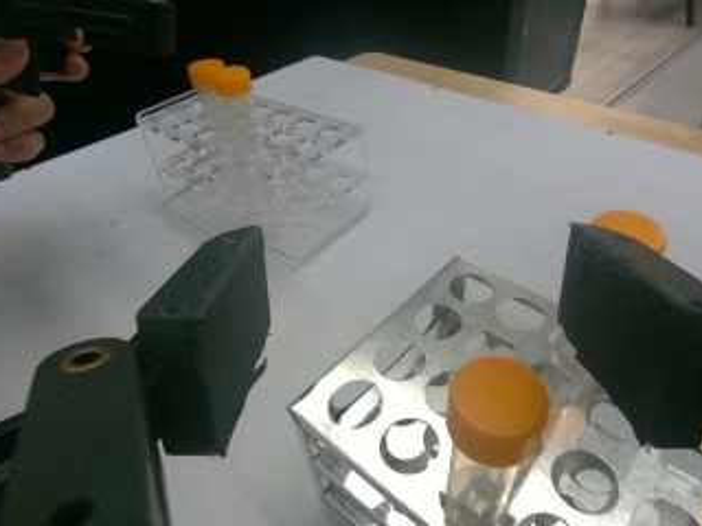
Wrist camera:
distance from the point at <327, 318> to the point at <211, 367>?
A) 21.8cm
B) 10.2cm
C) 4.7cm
A)
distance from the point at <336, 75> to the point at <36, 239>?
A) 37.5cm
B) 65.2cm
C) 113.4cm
A)
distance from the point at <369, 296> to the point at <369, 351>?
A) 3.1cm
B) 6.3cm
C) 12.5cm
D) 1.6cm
C)
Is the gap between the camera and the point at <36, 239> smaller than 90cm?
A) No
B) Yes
B)
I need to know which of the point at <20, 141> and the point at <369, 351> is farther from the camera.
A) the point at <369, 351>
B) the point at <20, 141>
B)
